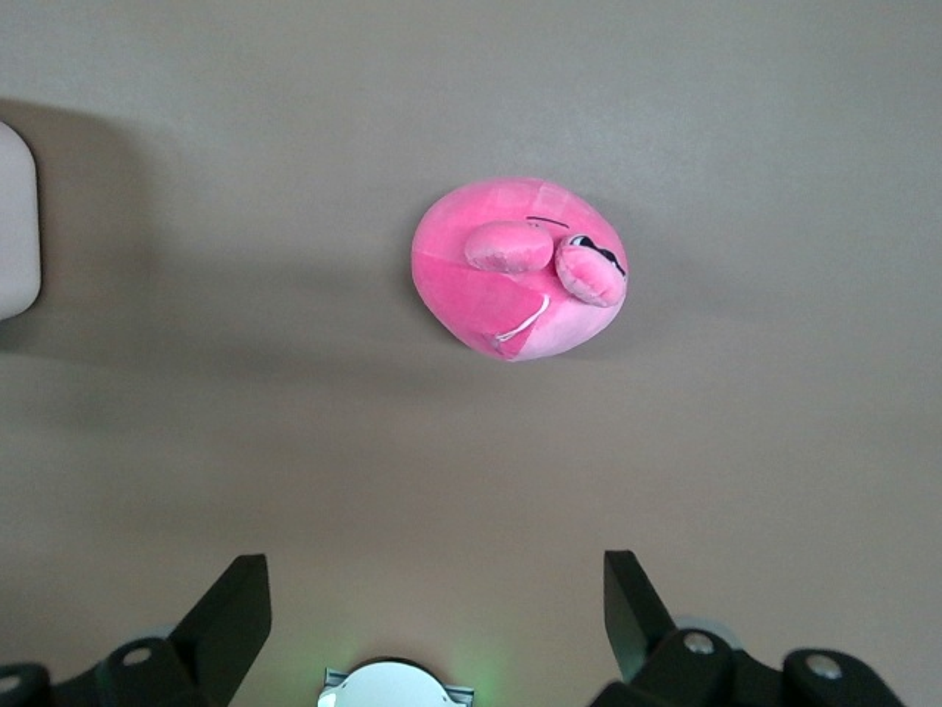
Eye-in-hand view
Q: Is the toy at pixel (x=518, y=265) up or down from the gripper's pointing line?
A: up
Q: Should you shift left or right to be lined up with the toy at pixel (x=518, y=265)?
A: right
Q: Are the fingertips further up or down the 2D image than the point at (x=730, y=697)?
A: up
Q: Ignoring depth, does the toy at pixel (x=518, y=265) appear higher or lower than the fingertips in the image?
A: higher
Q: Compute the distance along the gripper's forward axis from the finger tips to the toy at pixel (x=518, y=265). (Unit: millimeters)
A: 230 mm
